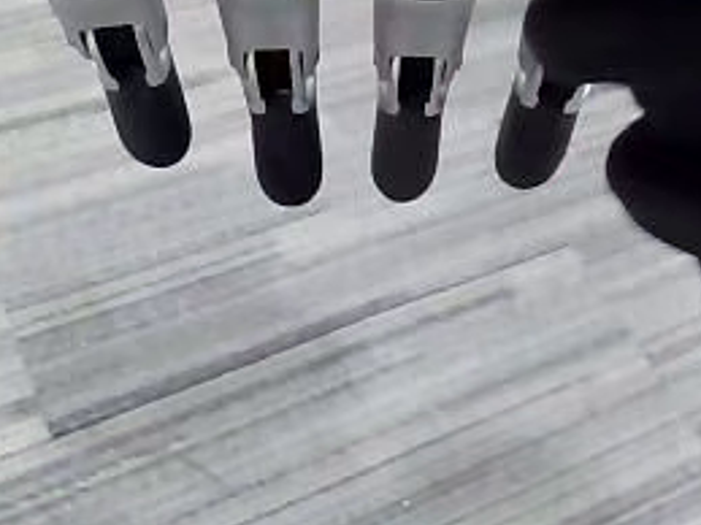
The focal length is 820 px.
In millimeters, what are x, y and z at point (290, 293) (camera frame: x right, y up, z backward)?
(-46, -26, -657)

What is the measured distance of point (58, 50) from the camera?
2.517 ft

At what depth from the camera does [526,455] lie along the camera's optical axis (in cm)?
59.8

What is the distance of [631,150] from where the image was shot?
0.202 feet

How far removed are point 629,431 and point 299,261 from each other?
297mm

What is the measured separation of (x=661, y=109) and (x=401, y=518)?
1.796 feet

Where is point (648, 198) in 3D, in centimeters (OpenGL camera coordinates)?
(2.3, 0.5, -6.0)

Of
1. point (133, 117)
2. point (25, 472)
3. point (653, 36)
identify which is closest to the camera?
point (653, 36)

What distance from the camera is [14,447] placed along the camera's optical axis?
0.578 m

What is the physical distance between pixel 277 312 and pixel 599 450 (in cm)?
27.2

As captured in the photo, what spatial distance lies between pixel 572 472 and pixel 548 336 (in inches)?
4.51

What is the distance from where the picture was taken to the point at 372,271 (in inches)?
26.60

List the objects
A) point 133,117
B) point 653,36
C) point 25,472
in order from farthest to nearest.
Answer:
point 25,472 → point 133,117 → point 653,36

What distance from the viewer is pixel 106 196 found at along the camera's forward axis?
2.260 feet

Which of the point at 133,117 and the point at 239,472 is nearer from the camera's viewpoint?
the point at 133,117

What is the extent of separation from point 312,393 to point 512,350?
0.540ft

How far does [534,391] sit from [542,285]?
0.099 metres

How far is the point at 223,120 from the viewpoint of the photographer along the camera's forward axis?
0.745 m

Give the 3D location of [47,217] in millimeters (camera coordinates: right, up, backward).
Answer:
(-234, 33, -673)

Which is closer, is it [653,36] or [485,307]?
[653,36]

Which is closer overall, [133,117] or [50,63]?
[133,117]

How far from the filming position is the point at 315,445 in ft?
1.944

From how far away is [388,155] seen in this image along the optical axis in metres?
0.185
